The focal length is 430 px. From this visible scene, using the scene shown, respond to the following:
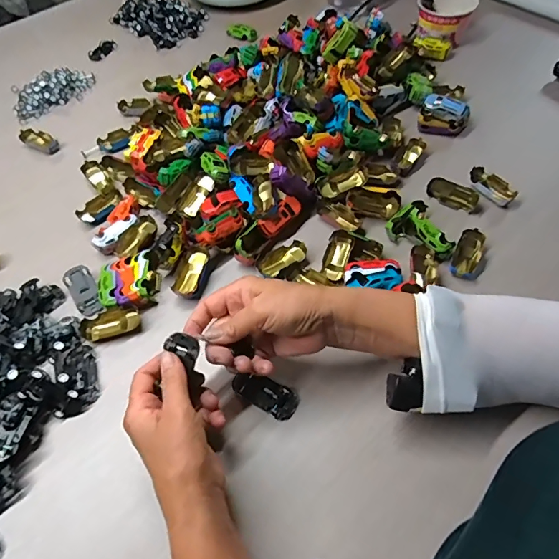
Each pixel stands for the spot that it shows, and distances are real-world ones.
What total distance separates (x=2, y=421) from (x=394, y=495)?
1.206ft

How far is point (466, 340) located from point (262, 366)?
17.5cm

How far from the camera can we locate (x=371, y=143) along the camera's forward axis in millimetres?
577

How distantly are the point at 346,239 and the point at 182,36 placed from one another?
0.605m

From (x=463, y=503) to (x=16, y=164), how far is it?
0.737m

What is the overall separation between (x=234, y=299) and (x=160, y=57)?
0.644 m

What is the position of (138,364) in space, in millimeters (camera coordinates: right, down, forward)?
(-153, 93, 465)

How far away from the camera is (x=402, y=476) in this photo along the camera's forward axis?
15.26 inches

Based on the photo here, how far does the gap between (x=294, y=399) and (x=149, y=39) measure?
76.9 cm

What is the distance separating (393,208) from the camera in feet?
1.777

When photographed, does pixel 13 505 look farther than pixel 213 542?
Yes

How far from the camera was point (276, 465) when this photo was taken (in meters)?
0.399

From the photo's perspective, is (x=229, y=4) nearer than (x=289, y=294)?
No

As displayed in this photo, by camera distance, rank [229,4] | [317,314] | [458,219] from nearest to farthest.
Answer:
[317,314]
[458,219]
[229,4]

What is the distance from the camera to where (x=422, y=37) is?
0.724 metres

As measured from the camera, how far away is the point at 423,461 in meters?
0.390

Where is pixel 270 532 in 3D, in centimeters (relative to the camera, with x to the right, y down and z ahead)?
(-0.8, 21.6, 36.4)

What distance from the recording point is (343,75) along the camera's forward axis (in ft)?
2.109

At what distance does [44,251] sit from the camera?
0.558 m

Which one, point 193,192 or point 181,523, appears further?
point 193,192

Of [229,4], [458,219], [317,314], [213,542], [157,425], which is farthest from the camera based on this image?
[229,4]

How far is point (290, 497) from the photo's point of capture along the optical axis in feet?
1.258

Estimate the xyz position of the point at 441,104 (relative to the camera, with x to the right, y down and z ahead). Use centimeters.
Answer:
(23.4, -25.2, 61.5)
